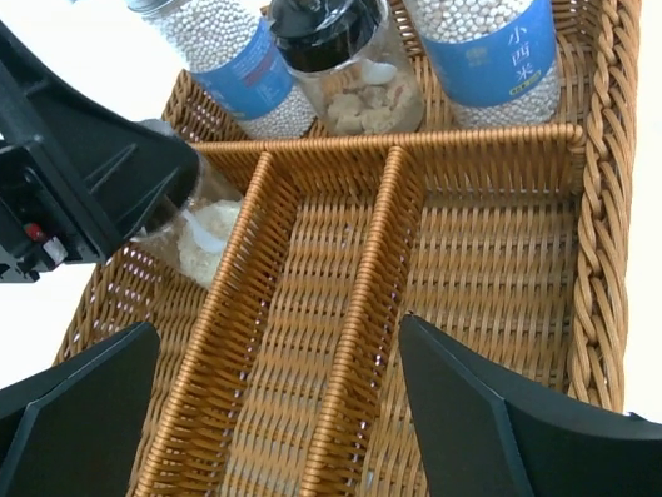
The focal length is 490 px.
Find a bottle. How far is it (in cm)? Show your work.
Location: (337, 39)
Edges: (287, 65), (394, 24)
Size in the image = √((394 − 287)² + (65 − 24)²) = 115 px
Physical size ≈ 6.0 cm
Distance from the camera = focal length × physical size / size in the image = 490 × 6.0 / 115 = 25.6 cm
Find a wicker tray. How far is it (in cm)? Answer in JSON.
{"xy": [279, 450], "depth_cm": 27.3}
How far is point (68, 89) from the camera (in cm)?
18.9
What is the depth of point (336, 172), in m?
0.303
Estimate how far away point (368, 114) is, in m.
0.288
